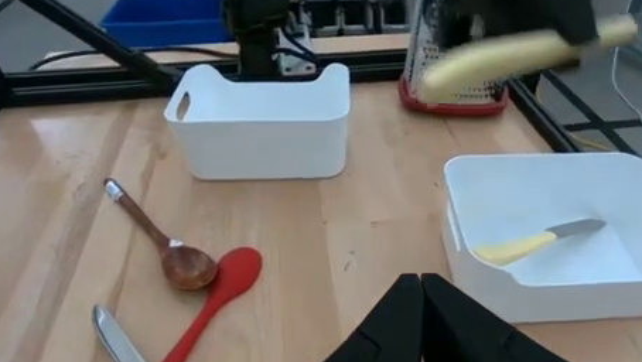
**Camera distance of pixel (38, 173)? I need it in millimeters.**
571 millimeters

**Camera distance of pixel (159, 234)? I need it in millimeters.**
473 millimeters

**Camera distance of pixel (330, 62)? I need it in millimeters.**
744 millimeters

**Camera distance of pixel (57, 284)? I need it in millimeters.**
433 millimeters

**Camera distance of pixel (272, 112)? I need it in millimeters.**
607 millimeters

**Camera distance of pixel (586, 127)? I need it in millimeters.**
2166 millimeters

